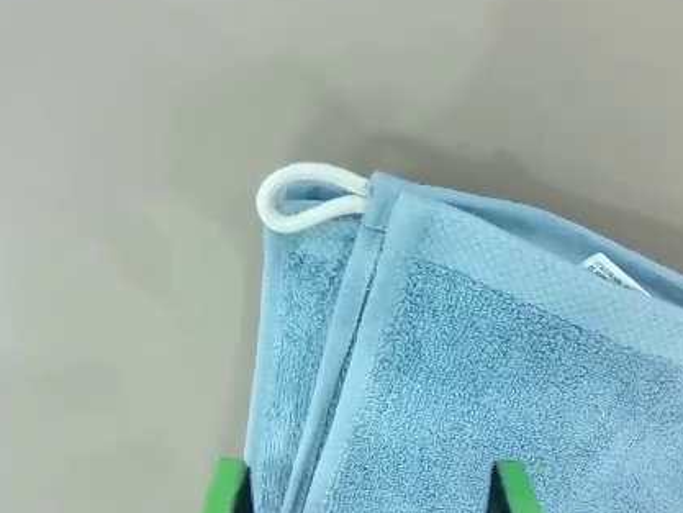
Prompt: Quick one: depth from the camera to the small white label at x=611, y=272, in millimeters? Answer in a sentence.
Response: The small white label at x=611, y=272 is at a depth of 153 mm.

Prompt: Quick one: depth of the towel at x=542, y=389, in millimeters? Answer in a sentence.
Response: The towel at x=542, y=389 is at a depth of 166 mm.

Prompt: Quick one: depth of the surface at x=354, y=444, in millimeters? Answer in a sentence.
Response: The surface at x=354, y=444 is at a depth of 185 mm.

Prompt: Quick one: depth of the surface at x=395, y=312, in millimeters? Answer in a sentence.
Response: The surface at x=395, y=312 is at a depth of 168 mm.

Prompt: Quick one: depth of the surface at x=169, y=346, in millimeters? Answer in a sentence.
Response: The surface at x=169, y=346 is at a depth of 212 mm.

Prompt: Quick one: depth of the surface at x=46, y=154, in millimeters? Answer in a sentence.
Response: The surface at x=46, y=154 is at a depth of 196 mm.

